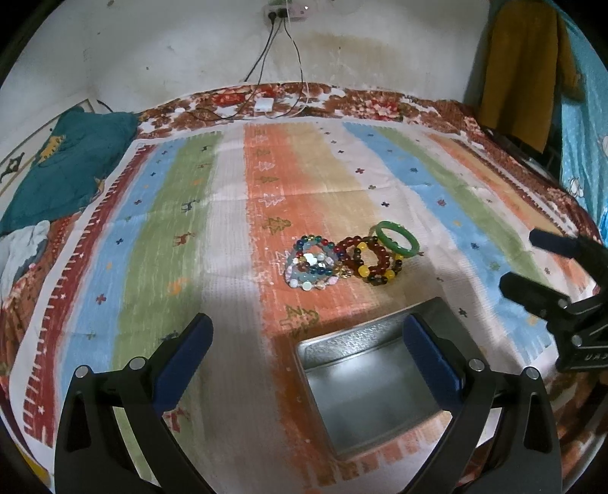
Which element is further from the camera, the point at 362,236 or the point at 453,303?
the point at 362,236

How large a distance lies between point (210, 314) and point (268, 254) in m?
0.108

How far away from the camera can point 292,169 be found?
0.459 meters

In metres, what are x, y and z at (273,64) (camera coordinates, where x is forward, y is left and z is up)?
(0.771, 0.149, 0.815)

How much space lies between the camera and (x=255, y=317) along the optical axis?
236 mm

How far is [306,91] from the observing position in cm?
81.9

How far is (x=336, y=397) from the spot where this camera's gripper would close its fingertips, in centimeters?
11.2

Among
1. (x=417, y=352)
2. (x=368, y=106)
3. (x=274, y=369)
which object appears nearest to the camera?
(x=417, y=352)

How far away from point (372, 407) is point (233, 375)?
0.133 meters

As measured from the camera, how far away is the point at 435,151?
62.1cm

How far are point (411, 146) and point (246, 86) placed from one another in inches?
29.20

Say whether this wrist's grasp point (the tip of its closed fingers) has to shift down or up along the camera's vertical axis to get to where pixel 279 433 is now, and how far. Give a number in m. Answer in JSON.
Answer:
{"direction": "down", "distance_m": 0.122}

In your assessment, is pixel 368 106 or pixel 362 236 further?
pixel 368 106

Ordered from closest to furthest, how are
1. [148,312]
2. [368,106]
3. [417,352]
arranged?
[417,352]
[148,312]
[368,106]

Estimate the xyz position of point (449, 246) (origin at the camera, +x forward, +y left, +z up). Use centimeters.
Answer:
(32.8, -22.8, 0.9)

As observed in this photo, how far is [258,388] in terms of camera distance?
0.185 m

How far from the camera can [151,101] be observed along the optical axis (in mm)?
730

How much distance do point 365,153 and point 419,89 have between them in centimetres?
87.6

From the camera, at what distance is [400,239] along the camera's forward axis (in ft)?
1.094

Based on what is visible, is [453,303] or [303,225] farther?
[303,225]

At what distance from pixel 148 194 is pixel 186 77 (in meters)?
0.754

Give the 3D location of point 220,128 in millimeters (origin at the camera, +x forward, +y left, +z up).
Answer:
(625, 274, 386)

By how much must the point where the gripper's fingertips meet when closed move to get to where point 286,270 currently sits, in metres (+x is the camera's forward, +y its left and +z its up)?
(0.143, 0.025, 0.012)

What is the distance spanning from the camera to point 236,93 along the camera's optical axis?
79.3 centimetres

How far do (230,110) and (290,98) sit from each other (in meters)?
0.250

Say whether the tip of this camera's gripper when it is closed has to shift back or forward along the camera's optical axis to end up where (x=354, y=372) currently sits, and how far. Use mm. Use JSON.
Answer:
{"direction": "forward", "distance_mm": 68}

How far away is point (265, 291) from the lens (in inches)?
10.16
